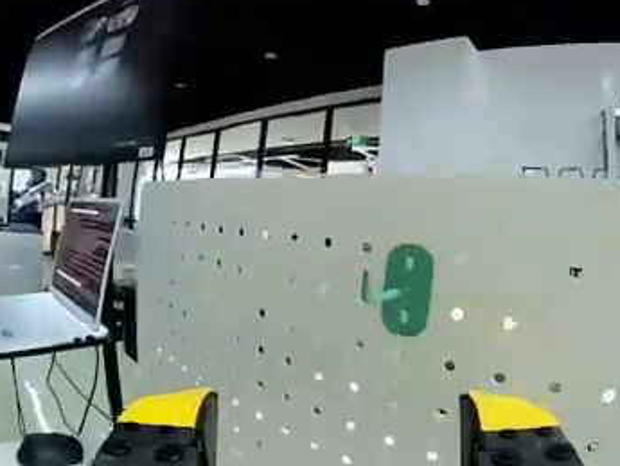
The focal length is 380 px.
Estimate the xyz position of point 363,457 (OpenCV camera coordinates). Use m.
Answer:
(0.029, 0.130, 0.191)

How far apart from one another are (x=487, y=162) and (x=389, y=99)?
3.108 feet

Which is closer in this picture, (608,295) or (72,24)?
(608,295)

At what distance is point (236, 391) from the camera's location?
0.268 metres

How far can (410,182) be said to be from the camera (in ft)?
0.591

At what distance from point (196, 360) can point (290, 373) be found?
0.114 m

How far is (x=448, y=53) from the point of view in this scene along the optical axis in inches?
101.49

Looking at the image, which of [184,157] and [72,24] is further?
[184,157]

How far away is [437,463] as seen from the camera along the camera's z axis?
16.2 cm

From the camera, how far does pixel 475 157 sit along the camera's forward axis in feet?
8.060

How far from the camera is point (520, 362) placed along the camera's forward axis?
0.461ft

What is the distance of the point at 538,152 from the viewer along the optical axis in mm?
2192

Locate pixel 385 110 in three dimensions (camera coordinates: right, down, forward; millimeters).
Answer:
(593, -968, 2863)

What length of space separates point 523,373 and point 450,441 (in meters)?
0.052

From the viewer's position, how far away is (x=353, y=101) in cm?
366.3

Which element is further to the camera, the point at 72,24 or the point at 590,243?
the point at 72,24

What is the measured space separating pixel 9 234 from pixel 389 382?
4367 millimetres

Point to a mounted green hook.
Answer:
[405, 290]
